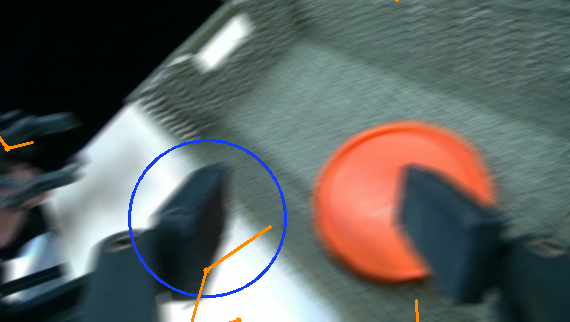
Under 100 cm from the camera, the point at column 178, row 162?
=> yes
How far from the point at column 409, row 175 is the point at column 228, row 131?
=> 34.0 cm
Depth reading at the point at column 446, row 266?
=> 7.5 cm
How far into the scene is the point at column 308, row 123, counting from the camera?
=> 36.0 cm
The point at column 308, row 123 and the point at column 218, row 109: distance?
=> 13.5 cm
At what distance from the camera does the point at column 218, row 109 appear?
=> 41.2 cm
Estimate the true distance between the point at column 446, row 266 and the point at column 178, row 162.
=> 40.5 cm
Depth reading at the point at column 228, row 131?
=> 40.9 cm
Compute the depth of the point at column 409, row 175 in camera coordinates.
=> 9.4 cm
